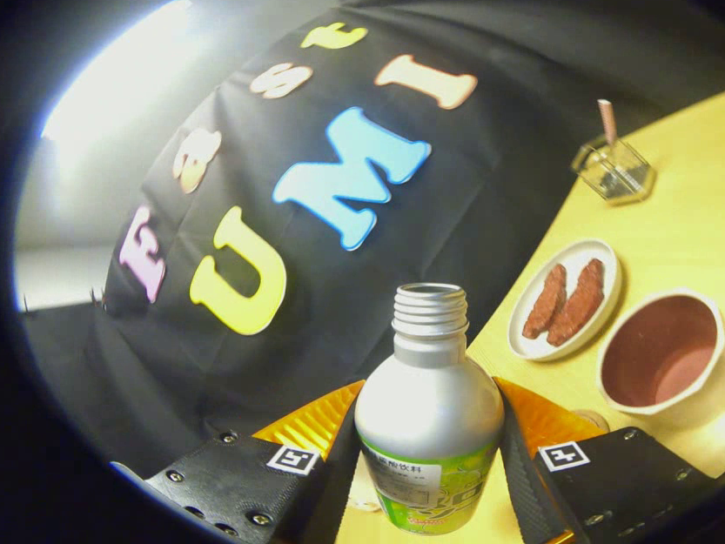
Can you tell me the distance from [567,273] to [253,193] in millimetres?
734

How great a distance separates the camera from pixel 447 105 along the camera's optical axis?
590mm

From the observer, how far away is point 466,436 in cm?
8.2

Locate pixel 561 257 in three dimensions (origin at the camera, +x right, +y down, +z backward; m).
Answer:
(0.294, -0.026, -0.350)

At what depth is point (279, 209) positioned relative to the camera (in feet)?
2.229

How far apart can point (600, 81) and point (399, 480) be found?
0.904 meters

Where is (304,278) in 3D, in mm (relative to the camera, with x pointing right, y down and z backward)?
(-139, 16, -665)

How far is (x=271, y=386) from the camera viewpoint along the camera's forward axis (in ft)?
2.276

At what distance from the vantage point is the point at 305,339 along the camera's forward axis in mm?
667

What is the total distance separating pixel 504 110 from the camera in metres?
0.560

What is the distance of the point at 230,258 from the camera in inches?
28.10

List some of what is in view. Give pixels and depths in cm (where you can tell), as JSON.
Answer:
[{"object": "clear glass holder", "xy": [615, 171]}, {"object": "white cup", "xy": [670, 363]}, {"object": "coaster", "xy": [594, 418]}, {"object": "white oval plate", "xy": [566, 300], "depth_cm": 31.2}, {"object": "silver metal bottle", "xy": [429, 402], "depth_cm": 9.0}]

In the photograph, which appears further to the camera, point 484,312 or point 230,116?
point 230,116

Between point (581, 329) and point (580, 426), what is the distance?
0.802 ft

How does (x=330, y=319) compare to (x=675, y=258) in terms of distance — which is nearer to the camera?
(x=675, y=258)

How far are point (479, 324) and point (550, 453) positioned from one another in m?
0.573

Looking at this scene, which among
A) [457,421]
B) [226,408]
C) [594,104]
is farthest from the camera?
[226,408]

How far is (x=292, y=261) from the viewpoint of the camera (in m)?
0.671
